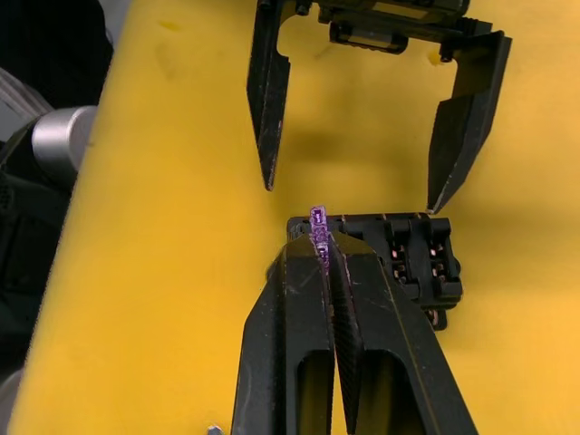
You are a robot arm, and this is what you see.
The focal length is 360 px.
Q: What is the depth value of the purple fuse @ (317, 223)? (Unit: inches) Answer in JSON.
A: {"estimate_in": 4.1}
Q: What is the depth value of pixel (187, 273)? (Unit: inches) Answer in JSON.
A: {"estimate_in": 6.1}
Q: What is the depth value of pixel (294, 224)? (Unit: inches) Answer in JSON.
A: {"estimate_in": 5.8}
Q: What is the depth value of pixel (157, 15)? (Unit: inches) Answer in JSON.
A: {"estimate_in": 8.0}
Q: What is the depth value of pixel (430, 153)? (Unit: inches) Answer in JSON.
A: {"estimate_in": 6.4}
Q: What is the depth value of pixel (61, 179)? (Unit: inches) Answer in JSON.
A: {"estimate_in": 13.4}
